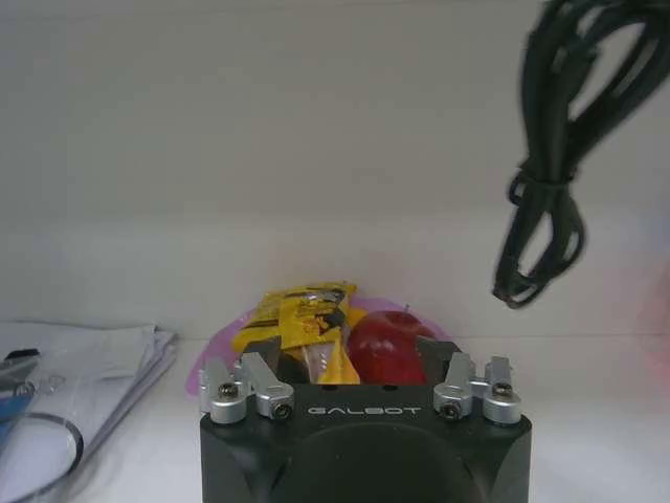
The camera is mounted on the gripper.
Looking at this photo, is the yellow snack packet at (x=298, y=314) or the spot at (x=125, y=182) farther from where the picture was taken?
the spot at (x=125, y=182)
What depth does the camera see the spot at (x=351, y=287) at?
around 41.1 centimeters
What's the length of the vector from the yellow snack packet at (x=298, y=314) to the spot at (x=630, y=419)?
around 28.6 centimeters
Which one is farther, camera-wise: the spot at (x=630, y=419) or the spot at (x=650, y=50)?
the spot at (x=630, y=419)
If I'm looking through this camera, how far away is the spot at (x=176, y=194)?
around 40.8 centimeters
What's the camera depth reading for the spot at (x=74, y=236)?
around 42.8 centimeters
